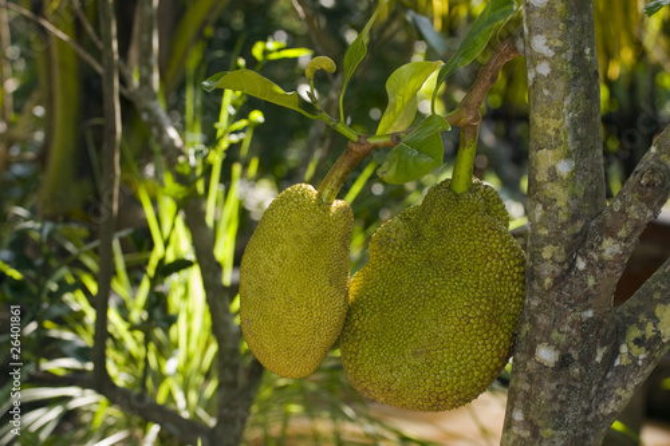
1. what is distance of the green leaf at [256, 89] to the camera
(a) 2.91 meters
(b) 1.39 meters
(b)
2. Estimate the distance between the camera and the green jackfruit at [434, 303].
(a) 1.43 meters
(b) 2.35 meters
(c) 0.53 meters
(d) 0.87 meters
(a)
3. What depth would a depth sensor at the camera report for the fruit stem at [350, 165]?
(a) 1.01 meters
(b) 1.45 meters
(b)
